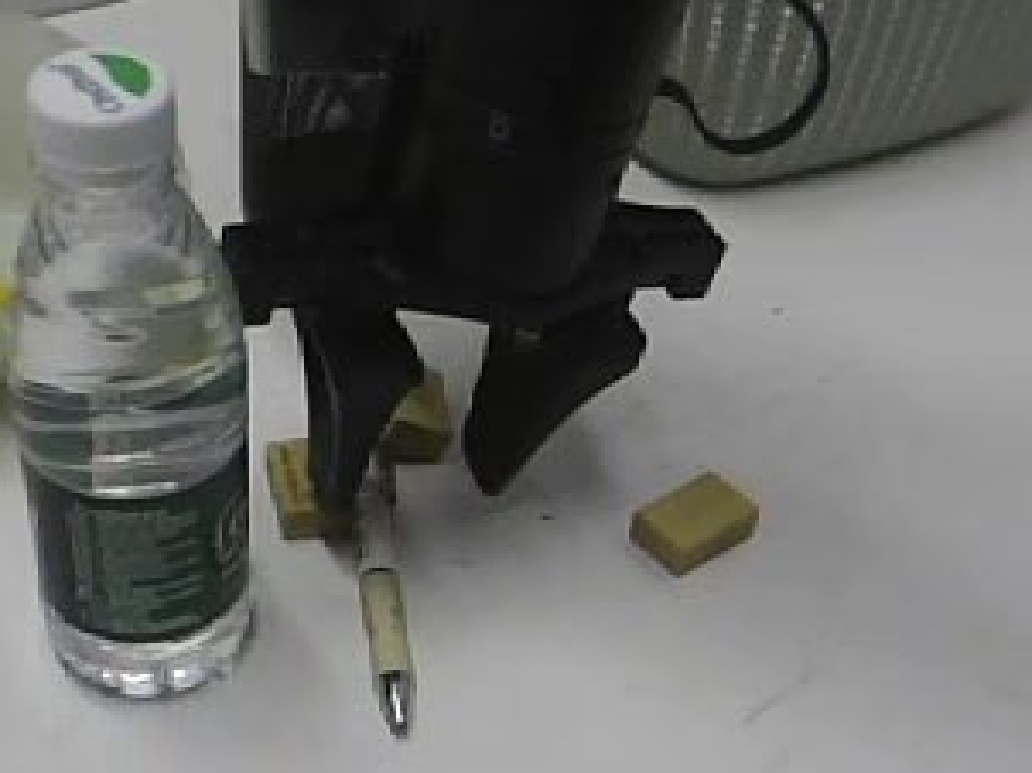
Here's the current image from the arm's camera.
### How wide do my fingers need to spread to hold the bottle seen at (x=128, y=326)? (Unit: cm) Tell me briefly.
Around 5 cm across.

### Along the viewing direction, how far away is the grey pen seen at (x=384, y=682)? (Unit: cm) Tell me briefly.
Maybe 46 cm.

